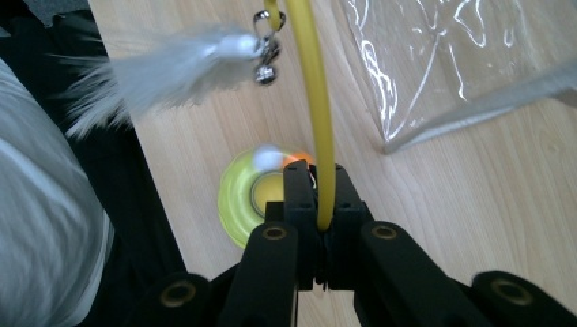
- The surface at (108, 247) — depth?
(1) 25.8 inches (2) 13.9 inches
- (2) 13.9 inches
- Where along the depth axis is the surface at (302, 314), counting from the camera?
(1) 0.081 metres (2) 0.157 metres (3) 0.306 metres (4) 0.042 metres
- (3) 0.306 metres
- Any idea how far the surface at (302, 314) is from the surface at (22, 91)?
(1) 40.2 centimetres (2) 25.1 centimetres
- (1) 40.2 centimetres
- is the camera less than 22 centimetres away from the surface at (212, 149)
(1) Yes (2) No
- (2) No
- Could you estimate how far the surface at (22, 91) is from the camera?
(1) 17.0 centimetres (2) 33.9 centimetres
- (2) 33.9 centimetres
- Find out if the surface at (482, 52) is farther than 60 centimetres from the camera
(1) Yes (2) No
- (2) No
